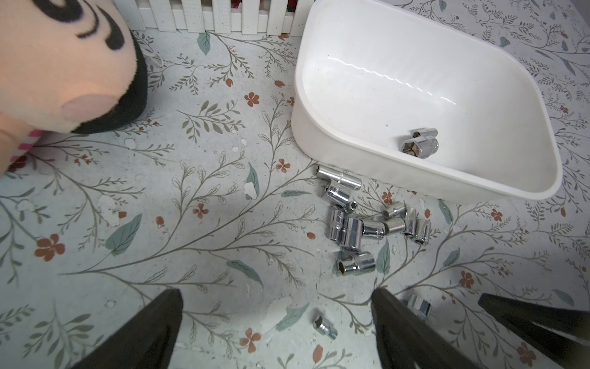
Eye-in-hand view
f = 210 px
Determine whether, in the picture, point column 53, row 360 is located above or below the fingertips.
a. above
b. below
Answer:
b
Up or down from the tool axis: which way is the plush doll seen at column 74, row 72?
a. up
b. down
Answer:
a
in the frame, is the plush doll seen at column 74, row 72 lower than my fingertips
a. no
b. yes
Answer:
a
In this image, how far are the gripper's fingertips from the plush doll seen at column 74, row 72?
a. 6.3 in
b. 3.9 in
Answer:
a
